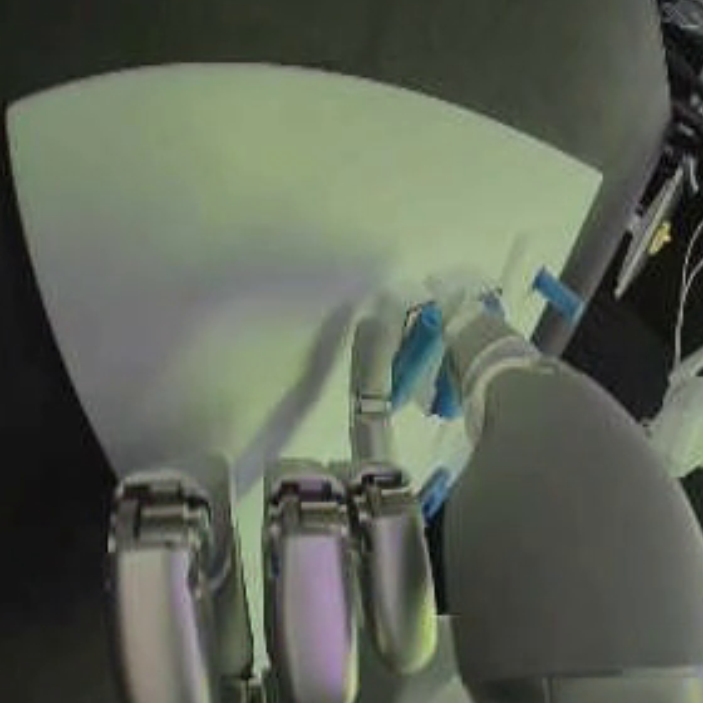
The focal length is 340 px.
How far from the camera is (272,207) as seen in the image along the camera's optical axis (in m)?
0.097

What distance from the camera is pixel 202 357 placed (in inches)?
4.06

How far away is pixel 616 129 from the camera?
0.771 ft

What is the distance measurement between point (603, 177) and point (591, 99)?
13.3 cm

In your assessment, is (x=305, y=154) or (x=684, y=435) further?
(x=684, y=435)

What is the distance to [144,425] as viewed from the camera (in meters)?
0.097

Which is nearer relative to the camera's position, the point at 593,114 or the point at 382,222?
the point at 382,222

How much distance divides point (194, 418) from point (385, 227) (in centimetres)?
8.8

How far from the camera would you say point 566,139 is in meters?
0.184

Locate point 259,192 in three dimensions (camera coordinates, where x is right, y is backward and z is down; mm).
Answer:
(-26, -92, -36)

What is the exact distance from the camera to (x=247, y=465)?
13.9 cm

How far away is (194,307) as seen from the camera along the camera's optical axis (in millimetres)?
94

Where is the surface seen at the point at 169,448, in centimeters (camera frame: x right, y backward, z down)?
(-6.3, -10.7, 2.3)

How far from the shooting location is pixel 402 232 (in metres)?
0.137

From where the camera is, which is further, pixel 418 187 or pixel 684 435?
pixel 684 435

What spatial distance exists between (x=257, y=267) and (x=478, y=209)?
0.116 m

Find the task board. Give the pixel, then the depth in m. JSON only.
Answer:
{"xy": [217, 249], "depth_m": 0.092}

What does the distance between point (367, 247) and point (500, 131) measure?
0.083 meters
